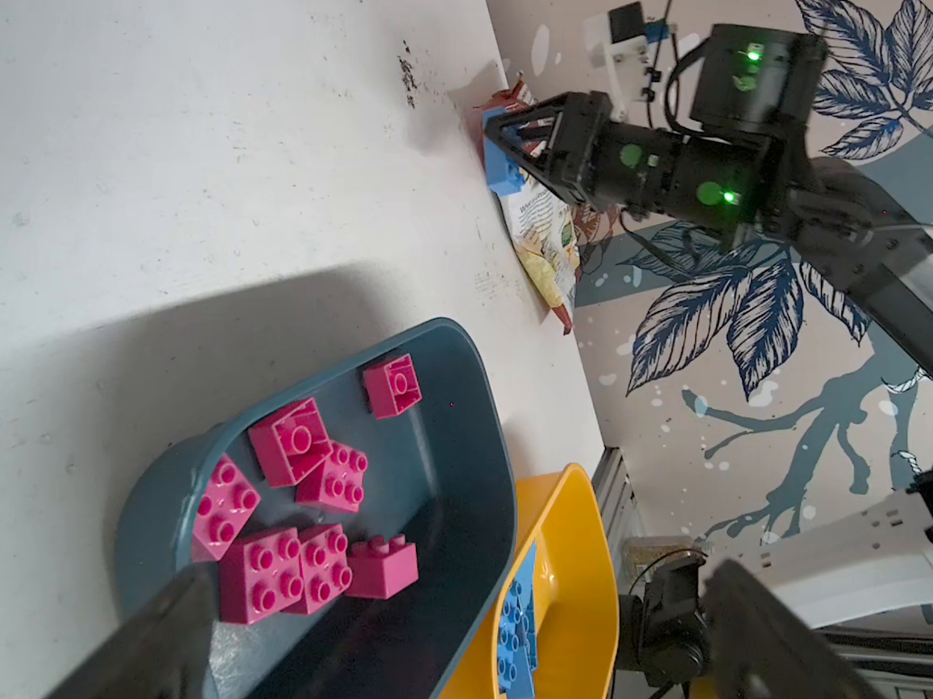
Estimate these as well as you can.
Can you tell me the distance from the gripper's fingers to the dark teal plastic tray @ (329, 685)? -> 25.0 cm
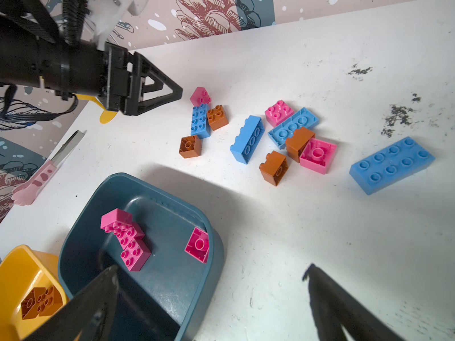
Can you tell me the distance from the gripper's fingers to the light blue brick @ (302, 118)? -> 25.7 cm
